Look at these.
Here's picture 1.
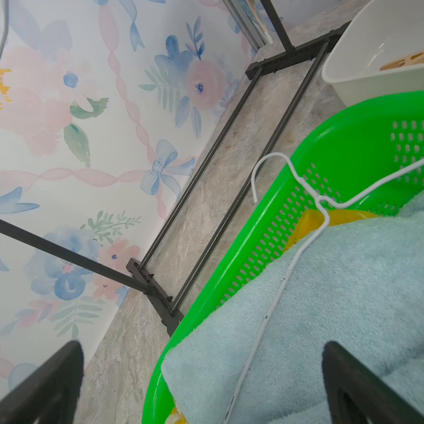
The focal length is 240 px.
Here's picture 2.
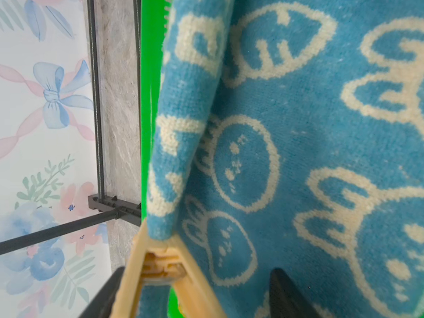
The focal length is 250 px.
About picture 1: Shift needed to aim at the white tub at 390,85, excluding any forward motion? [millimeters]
216 right; 84 up
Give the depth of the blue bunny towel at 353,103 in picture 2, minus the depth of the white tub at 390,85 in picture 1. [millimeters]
-184
